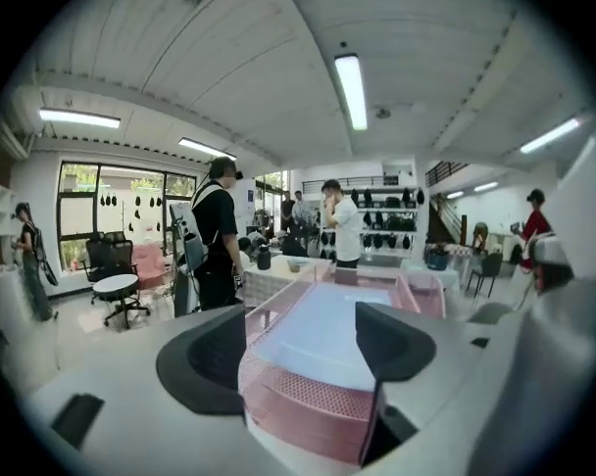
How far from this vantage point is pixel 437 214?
16.599 feet

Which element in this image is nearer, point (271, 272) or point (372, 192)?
point (271, 272)

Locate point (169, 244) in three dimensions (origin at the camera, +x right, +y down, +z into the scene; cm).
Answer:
(-325.7, 16.2, 307.8)

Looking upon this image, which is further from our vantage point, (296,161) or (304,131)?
(296,161)

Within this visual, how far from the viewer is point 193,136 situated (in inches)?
86.27

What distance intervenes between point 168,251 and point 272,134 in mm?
3663

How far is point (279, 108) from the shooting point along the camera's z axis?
1762 mm

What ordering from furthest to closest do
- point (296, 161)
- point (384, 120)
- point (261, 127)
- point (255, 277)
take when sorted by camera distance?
point (296, 161) > point (261, 127) > point (384, 120) > point (255, 277)

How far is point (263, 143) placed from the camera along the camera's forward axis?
2.837 metres

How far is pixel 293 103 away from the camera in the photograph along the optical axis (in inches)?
65.44

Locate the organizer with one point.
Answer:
(313,403)

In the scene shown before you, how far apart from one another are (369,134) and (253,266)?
3.051 m

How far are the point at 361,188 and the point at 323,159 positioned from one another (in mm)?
1413

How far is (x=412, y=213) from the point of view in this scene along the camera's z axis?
2523 millimetres

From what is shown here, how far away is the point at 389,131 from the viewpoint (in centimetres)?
212.0

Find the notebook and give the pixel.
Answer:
[328,327]

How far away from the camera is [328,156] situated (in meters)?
3.304

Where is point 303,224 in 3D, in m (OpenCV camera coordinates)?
(0.139, -0.348, 3.842)

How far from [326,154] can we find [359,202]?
1576 millimetres
